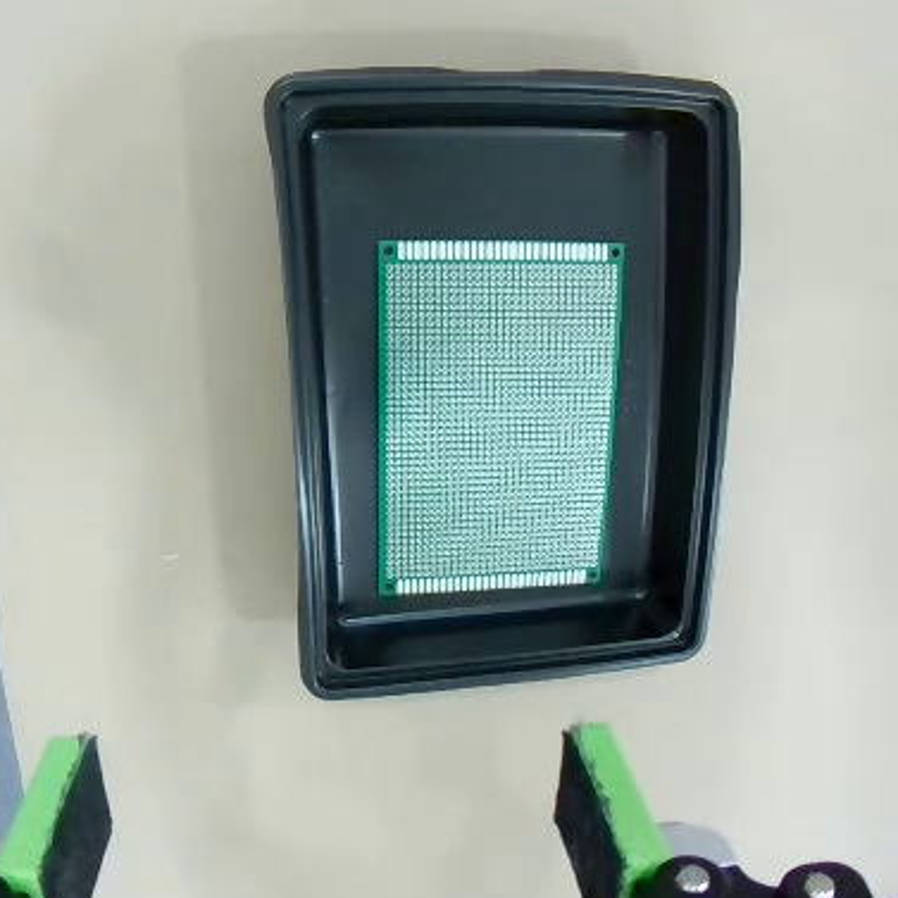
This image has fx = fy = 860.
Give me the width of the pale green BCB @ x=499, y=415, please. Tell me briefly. 8.0 centimeters wide.
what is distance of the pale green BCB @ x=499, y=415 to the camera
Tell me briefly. Around 27.4 centimeters.
